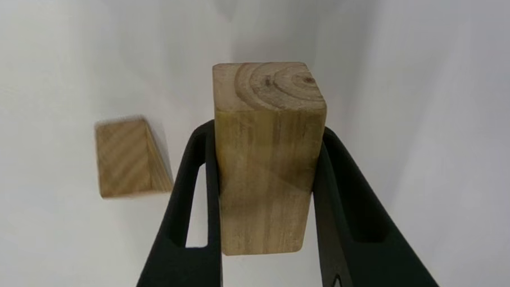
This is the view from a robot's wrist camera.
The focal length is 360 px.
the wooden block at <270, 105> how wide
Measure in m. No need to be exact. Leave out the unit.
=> 0.03
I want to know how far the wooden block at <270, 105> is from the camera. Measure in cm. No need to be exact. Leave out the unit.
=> 10
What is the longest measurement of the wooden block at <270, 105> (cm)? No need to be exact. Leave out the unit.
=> 6
